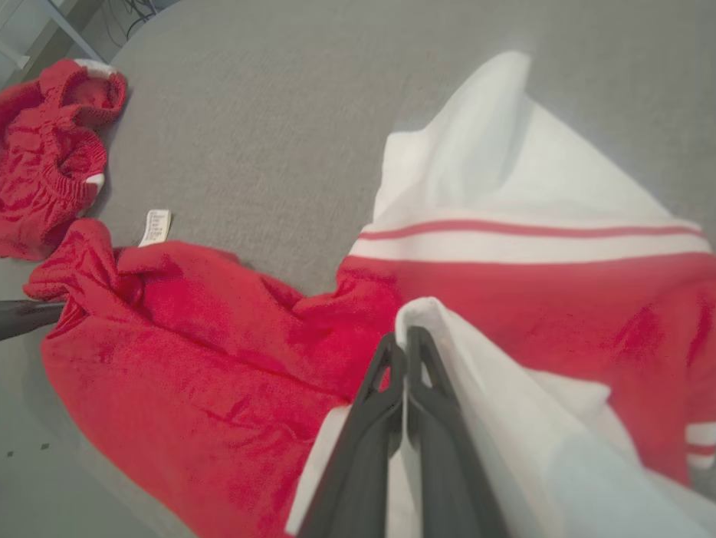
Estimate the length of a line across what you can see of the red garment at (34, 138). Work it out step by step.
True size ~ 17.4 cm
Opposite edges: (4, 256), (54, 64)
Apparent size = sqrt((54 - 4)**2 + (256 - 64)**2) = 198 px
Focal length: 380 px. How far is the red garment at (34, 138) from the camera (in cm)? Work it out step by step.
Depth = focal length * true size / apparent size = 380 * 17.4 / 198 = 33.4 cm
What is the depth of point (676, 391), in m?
0.110
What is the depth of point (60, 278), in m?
0.224
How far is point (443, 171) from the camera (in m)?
0.159
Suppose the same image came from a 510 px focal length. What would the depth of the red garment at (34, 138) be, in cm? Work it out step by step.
Depth = focal length * true size / apparent size = 510 * 17.4 / 198 = 44.8 cm
